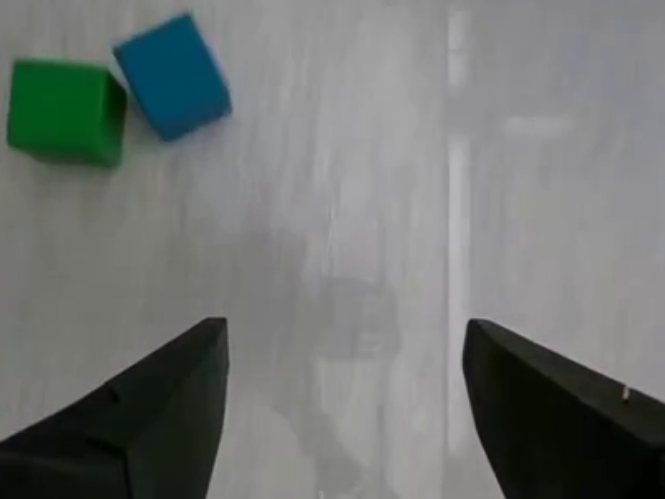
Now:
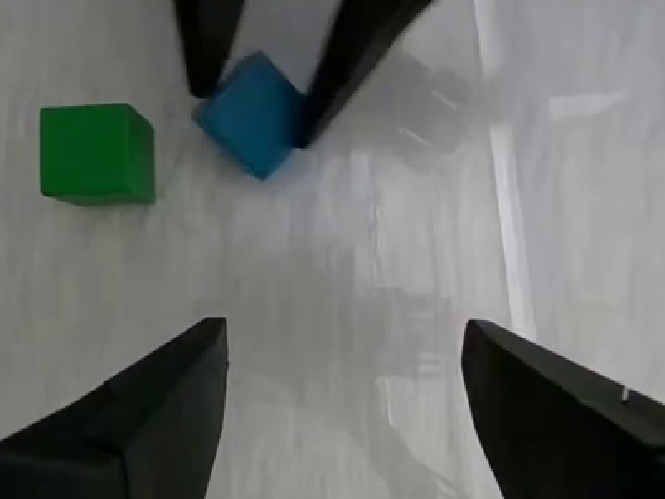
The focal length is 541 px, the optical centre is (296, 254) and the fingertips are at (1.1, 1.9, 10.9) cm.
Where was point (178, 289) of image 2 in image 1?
[133, 257]
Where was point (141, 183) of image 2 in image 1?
[110, 146]
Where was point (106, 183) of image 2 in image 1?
[78, 141]
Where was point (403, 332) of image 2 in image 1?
[345, 316]
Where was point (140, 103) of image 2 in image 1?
[111, 66]
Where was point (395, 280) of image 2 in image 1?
[343, 267]
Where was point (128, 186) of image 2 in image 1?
[97, 148]
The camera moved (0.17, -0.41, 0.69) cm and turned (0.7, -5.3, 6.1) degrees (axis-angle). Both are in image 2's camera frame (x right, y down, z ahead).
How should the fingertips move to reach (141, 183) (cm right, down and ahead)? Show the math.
In image 1: (110, 146)
Lens distortion: small, but the parallax is too slight for a reliable depth
Depth ≈ 19.1 cm
Right of the camera = (x - centre x) * depth / focal length = (141 - 296) * 19.1 / 541 = -5.5 cm
Down from the camera = (y - centre y) * depth / focal length = (183 - 254) * 19.1 / 541 = -2.5 cm
From the fingertips = (right, down, depth) - fingertips = (-5.5, -2.5, 19.1) - (1.1, 1.9, 10.9) = (-6.6, -4.4, 8.2) cm
Between the fingers? no
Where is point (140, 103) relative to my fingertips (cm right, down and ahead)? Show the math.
In image 1: (111, 66)
Lens distortion: small
With the camera's turn undone = (111, 66) rotated by (-0.7, 5.3, -6.1) degrees = (148, 96)
Shift in x = 148 - 140 = 8 px, too small to triangulate
Depth ≈ 20.8 cm
Right of the camera = (x - centre x) * depth / focal length = (140 - 296) * 20.8 / 541 = -6.0 cm
Down from the camera = (y - centre y) * depth / focal length = (103 - 254) * 20.8 / 541 = -5.8 cm
From the fingertips = (right, down, depth) - fingertips = (-6.0, -5.8, 20.8) - (1.1, 1.9, 10.9) = (-7.1, -7.7, 9.9) cm
Between the fingers? no
